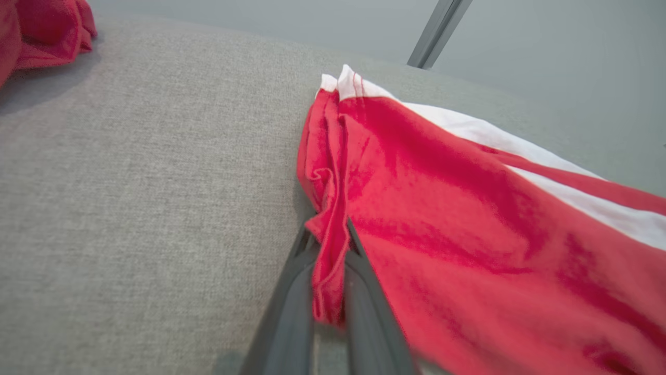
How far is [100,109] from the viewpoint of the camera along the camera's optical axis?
13.2cm

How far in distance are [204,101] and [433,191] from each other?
0.148 meters

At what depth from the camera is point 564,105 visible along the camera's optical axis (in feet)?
2.238

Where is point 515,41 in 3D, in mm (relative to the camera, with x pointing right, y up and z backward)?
(401, 349, -539)

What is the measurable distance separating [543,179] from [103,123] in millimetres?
274

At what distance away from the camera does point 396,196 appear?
5.47 inches

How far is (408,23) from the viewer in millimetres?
492

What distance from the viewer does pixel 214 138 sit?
13.9cm

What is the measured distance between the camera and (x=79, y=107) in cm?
12.9

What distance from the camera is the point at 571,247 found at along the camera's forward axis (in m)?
0.131

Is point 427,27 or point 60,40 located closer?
point 60,40

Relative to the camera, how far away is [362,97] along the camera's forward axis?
16.1 cm

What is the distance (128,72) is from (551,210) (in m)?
0.266

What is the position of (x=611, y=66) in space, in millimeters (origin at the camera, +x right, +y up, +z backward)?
(692, 333, -585)

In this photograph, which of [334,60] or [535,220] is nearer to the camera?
[535,220]

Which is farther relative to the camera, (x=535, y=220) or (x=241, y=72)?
(x=241, y=72)

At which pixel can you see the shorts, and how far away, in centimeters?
(468, 235), 13.4 centimeters

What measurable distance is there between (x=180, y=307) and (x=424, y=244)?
11.0cm
